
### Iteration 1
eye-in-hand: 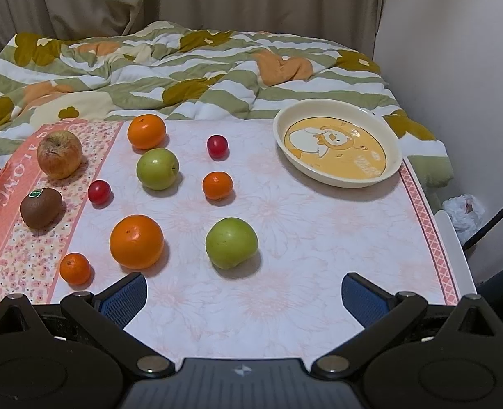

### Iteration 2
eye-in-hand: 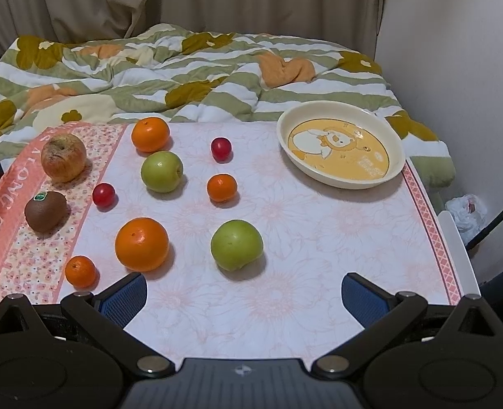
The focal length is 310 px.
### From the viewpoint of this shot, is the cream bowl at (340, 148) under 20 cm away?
no

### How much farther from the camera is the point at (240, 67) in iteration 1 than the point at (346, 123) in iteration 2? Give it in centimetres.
40.9 cm

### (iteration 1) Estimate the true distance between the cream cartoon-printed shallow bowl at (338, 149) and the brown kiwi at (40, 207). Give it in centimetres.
~43.0 cm

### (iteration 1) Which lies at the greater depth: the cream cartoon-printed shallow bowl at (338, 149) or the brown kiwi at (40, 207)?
the cream cartoon-printed shallow bowl

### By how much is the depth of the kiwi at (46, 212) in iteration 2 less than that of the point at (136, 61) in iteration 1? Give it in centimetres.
71.9 cm

